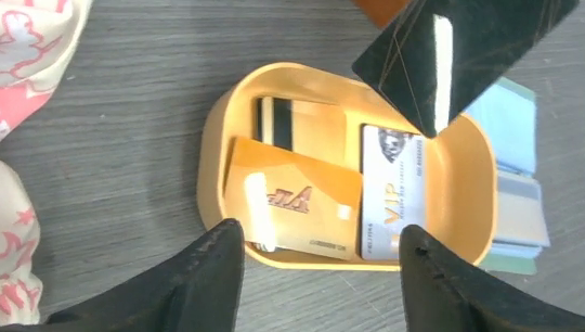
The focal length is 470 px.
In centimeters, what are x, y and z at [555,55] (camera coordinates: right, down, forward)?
(24.9, -10.4, 42.5)

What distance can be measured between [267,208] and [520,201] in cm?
21.2

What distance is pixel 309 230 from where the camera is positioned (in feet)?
0.872

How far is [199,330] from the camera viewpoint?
100 millimetres

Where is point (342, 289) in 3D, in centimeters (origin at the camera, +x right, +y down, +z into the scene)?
(3.2, 7.6, 28.5)

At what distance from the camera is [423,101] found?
0.197 m

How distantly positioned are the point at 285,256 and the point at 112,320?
7.19 inches

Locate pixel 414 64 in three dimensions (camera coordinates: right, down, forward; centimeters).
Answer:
(5.1, -4.2, 19.4)

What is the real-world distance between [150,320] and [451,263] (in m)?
0.063

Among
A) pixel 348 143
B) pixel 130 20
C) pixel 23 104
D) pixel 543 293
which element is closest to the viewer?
pixel 23 104

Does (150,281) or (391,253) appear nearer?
(150,281)

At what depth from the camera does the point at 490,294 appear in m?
0.082

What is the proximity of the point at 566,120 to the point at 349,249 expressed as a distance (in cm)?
28.3

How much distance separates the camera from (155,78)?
24.7cm

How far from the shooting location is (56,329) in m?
0.062

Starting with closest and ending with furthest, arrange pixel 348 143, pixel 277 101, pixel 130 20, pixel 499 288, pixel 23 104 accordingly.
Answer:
pixel 499 288
pixel 23 104
pixel 130 20
pixel 277 101
pixel 348 143

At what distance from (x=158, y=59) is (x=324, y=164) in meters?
0.107

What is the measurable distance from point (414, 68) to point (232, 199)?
113 millimetres

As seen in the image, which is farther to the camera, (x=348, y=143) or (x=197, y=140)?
(x=348, y=143)

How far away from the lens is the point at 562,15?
0.184 m

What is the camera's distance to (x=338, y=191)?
279 mm

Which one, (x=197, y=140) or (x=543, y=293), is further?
(x=543, y=293)

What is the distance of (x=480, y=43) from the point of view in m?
0.189
